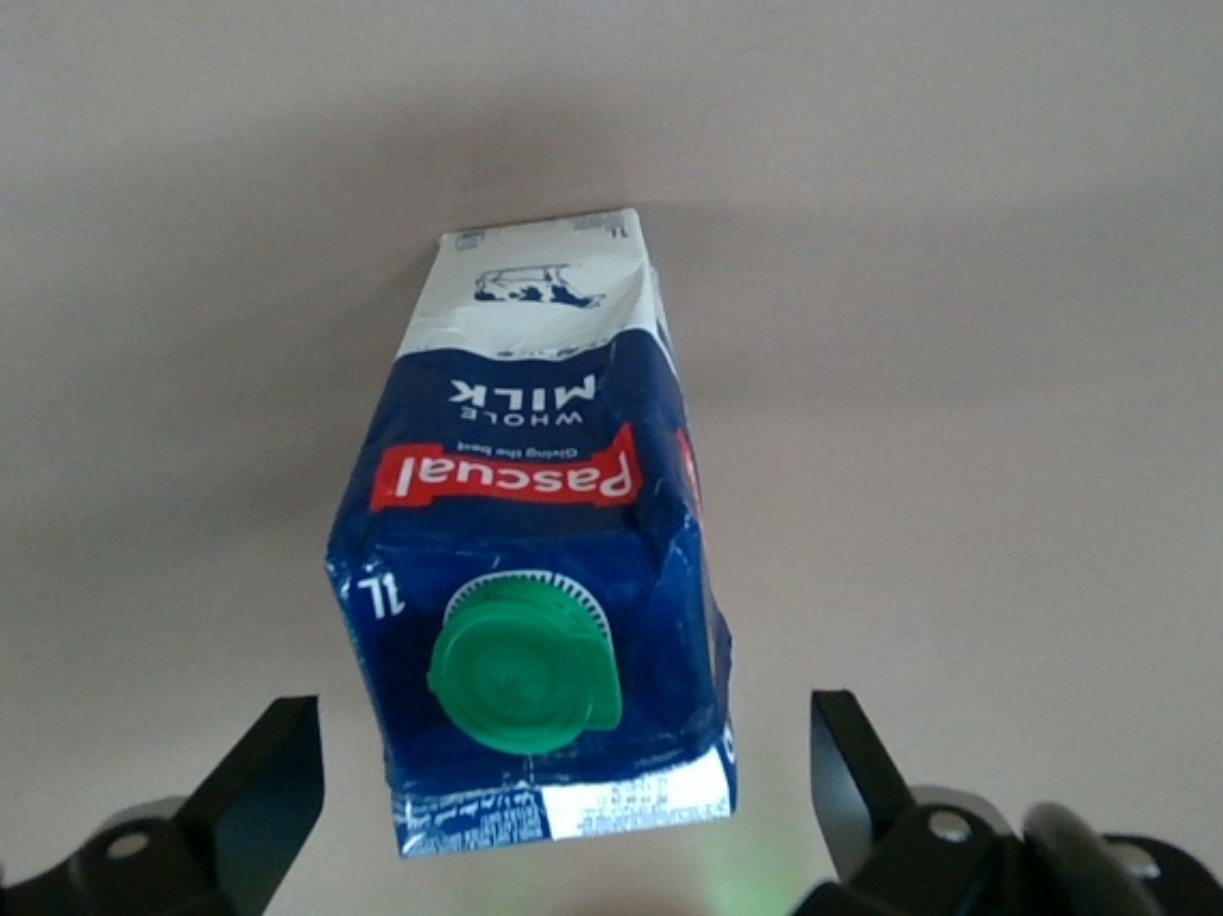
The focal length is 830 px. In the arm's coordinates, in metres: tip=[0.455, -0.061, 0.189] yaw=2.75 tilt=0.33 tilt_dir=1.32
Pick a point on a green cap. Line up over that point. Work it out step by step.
Green cap: at (526, 676)
Where the gripper would land: (565, 706)
Gap right in the picture ≈ -0.006 m
Gap up in the picture ≈ 0.018 m
Picture right, in the arm's axes = (cos(yaw), sin(yaw)) = (cos(2.75), sin(2.75)) = (-0.924, 0.382)
Picture up, in the arm's axes = (-sin(yaw), cos(yaw)) = (-0.382, -0.924)
Move = gap right * picture right + gap up * picture up = -0.006 * (-0.924, 0.382) + 0.018 * (-0.382, -0.924) = (-0.001, -0.019) m
Goal = tip + move = (0.455, -0.061) + (-0.001, -0.019) = (0.454, -0.080) m
Distance to move = sqrt((-0.001)^2 + (-0.019)^2) = 0.019 m
Lined up already (within 0.02 m)? 0.019 < 0.02, so yes
